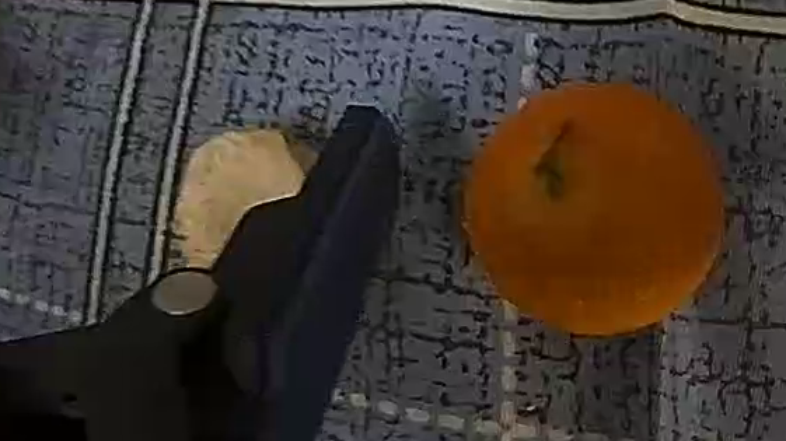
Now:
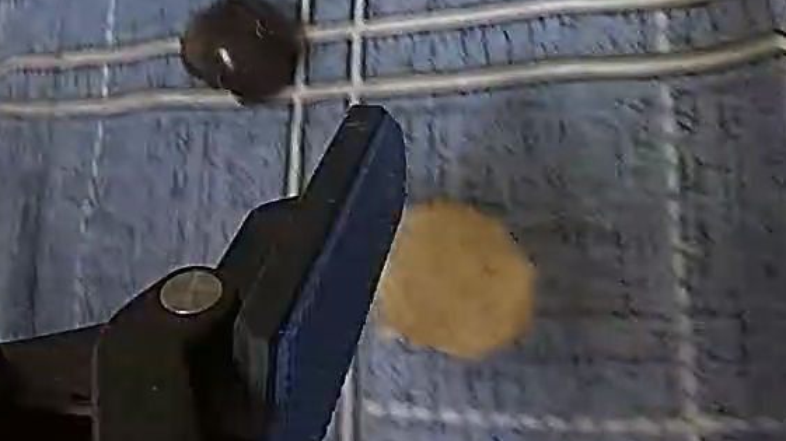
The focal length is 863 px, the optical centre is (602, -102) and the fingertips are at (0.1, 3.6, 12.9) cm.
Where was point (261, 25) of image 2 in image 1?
out of view
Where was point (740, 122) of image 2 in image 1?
[610, 88]
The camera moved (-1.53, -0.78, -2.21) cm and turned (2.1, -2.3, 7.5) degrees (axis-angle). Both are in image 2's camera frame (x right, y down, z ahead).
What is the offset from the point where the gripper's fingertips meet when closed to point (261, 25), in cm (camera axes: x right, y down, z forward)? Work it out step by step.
Same point in image 1: out of view, so can't triangulate
Estimated depth ≈ 18.3 cm
Right of the camera ≈ -7.7 cm
Down from the camera ≈ 2.9 cm
From the fingertips = (right, down, depth) - fingertips = (-7.7, 2.9, 18.3) - (0.1, 3.6, 12.9) = (-7.8, -0.7, 5.4) cm
Would closing now pinch that exact spot? no
